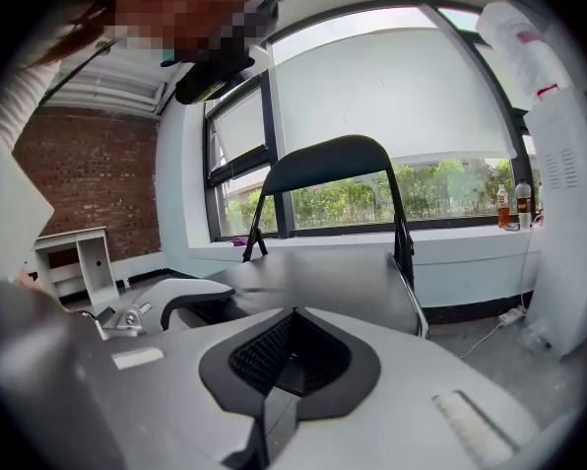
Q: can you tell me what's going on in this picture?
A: a black folding chair stands in front of big windows with shades partly down, with a brick wall to the left, a white water dispenser to the right, and part of a person at the upper left.
Q: From the camera's point of view, which is nearer: the backrest @ [329, 155] or the spot at [185, 249]?
A: The backrest @ [329, 155]
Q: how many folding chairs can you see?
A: one
Q: depth of the spot at [197, 235]
[mm]
A: Approx. 1294mm
Q: Measure how far the spot at [185, 249] and the backrest @ [329, 155] are from each other. [mm]
A: Approx. 1461mm
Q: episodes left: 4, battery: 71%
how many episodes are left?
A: 4 episodes
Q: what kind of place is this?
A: a room with big windows
